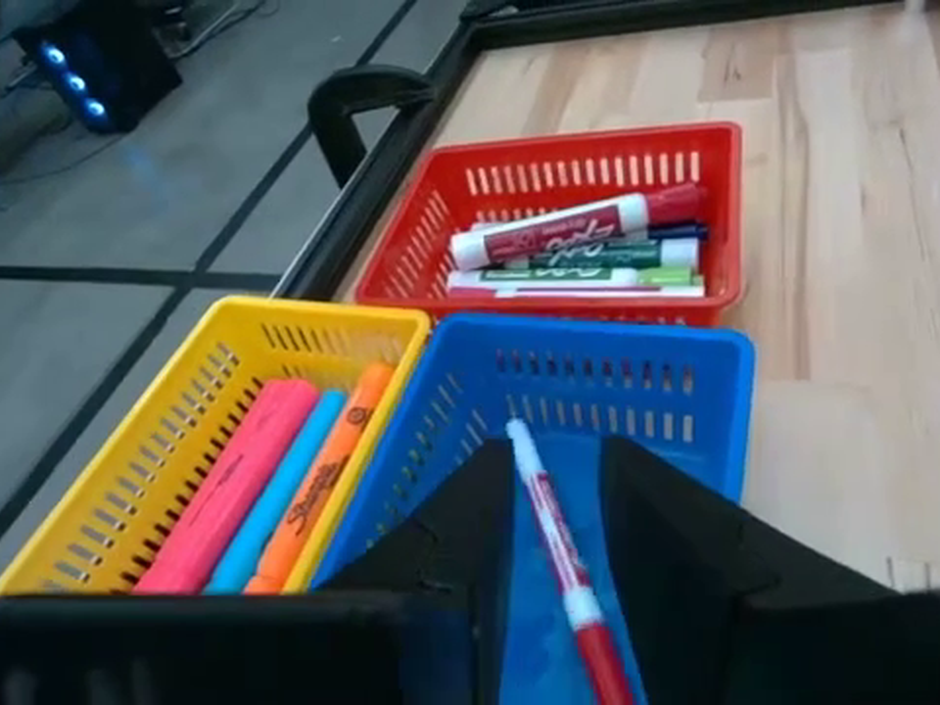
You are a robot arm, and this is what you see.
1. For this frame, decide whether the end effector is aligned with the pink marker @ column 606, row 218 to within 2cm. Reply YES or NO.
NO.
2. By how much should the gripper move forward to bring its tips level with the pink marker @ column 606, row 218? In cm, please. Number only.
20.3
